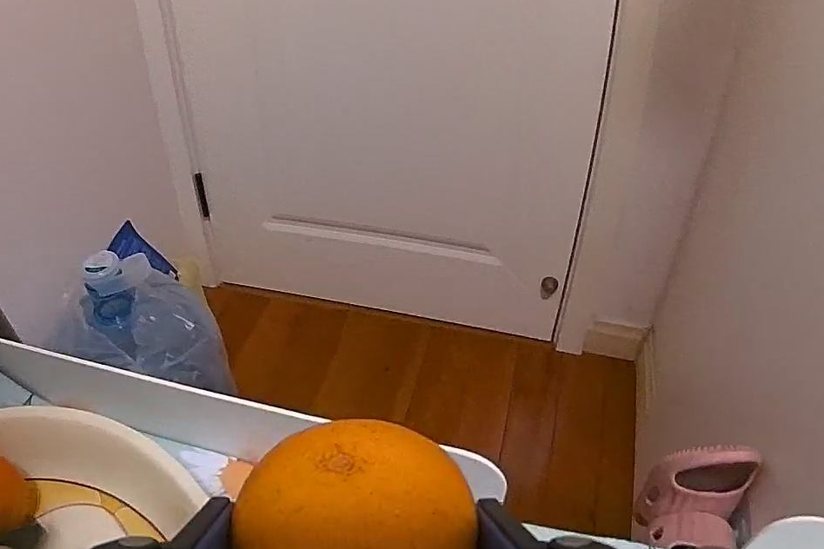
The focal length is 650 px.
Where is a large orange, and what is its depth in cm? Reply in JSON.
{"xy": [353, 531], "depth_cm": 11.8}
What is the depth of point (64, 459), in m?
0.252
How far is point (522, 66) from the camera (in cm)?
94.2
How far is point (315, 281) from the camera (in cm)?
143.7
